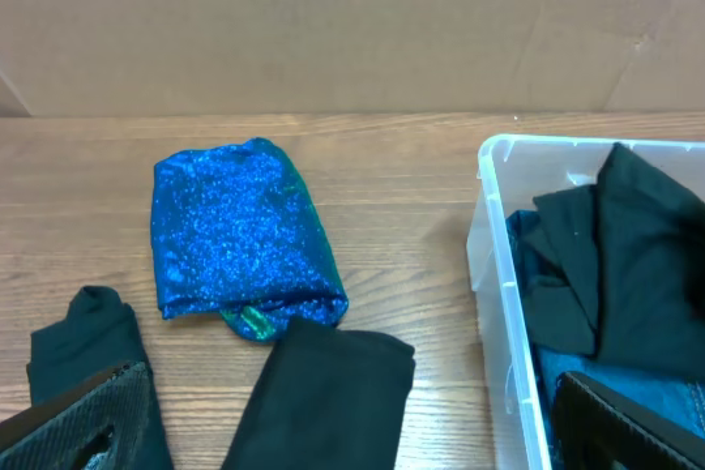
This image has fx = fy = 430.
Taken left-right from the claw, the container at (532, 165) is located 0.170 m right.
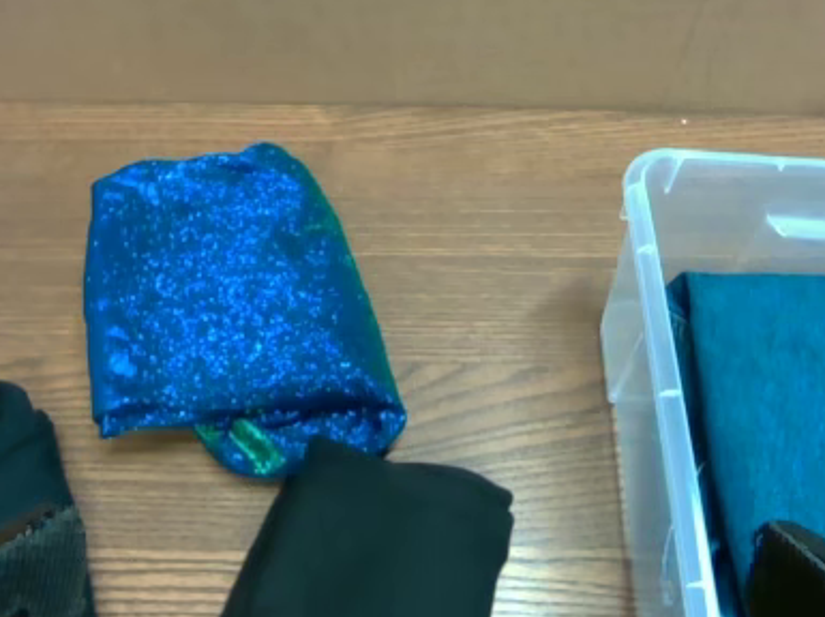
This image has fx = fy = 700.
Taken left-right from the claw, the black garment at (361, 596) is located 0.025 m left.
